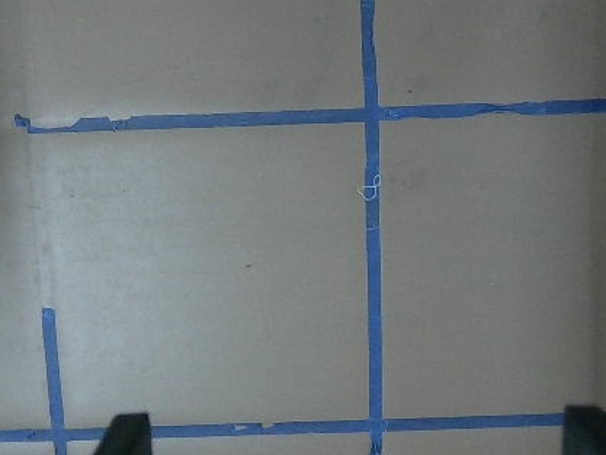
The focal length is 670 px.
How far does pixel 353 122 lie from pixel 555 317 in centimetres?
21.4

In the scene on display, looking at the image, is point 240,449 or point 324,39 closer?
point 324,39

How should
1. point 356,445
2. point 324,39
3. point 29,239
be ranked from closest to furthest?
point 324,39, point 29,239, point 356,445

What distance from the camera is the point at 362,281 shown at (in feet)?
1.672

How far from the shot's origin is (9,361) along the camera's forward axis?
0.524 m

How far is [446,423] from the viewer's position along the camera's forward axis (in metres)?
0.533

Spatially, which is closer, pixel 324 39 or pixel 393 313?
pixel 324 39

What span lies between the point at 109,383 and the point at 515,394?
312 millimetres

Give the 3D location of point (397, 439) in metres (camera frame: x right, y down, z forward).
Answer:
(0.073, 0.164, 0.536)

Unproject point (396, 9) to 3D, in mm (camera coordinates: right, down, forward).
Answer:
(66, -155, 468)

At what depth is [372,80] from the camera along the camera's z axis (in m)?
0.479

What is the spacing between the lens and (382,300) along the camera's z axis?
0.513 metres

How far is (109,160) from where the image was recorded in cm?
49.2

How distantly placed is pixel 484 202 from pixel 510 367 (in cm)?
13.0

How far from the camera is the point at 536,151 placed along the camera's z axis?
0.489 metres

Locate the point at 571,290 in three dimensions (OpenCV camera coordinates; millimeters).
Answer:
(203, 47, 510)

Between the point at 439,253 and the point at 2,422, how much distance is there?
14.24 inches

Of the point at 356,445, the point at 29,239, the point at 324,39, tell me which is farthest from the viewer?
the point at 356,445

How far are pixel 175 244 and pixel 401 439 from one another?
0.232m

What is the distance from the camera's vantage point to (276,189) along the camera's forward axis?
0.496m

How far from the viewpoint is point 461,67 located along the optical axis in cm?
47.6

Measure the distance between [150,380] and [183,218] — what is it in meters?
0.129

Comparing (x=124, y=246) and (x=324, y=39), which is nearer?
(x=324, y=39)
